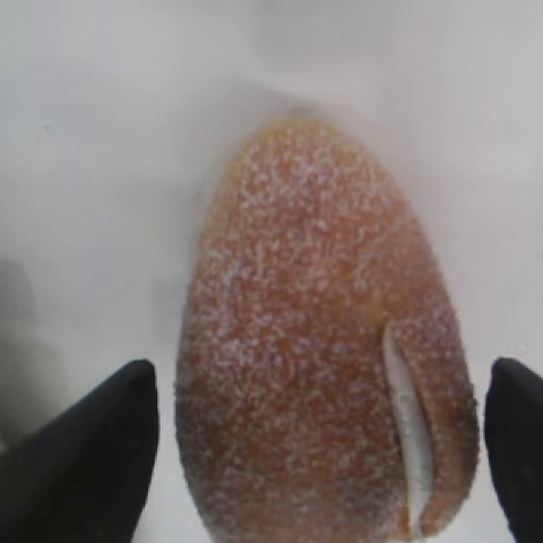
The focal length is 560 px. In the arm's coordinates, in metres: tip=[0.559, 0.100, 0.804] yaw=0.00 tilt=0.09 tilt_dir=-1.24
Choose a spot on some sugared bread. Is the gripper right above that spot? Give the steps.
Sugared bread: pixel (312, 339)
Spot straight below the gripper: (322, 400)
Gap right in the picture ≈ -0.002 m
Gap up in the picture ≈ 0.026 m
Picture right, in the arm's axes = (cos(yaw), sin(yaw)) = (cos(0.00), sin(0.00)) = (1.000, 0.000)
Picture up, in the arm's axes = (-sin(yaw), cos(yaw)) = (0.000, 1.000)
Move = gap right × picture right + gap up × picture up = -0.002 × (1.000, 0.000) + 0.026 × (0.000, 1.000) = (-0.002, 0.026) m
Goal = tip + move = (0.559, 0.100) + (-0.002, 0.026) = (0.557, 0.126) m
Length of the move = √((-0.002)² + 0.026²) = 0.026 m
Lined up (within 0.02 m)? 0.026 ≥ 0.02, so no
